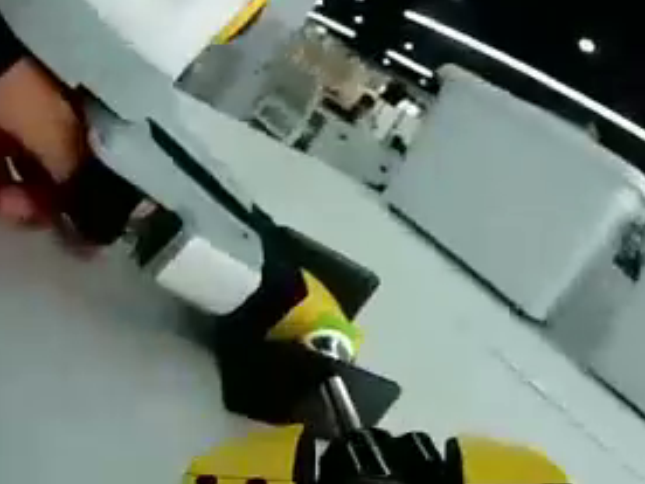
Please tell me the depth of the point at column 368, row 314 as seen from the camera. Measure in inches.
12.7 in
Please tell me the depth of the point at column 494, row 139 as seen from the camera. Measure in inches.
29.4 in
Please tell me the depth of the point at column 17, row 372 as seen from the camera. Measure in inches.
4.3 in
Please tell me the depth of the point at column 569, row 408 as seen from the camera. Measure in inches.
15.6 in
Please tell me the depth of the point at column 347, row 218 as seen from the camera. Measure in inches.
22.4 in
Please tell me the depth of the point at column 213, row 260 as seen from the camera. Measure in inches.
5.6 in
